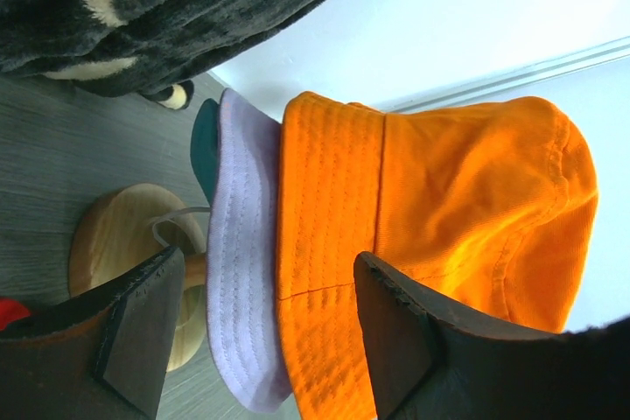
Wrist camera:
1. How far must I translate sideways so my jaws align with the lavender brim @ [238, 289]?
That's 1.3 centimetres to the left.
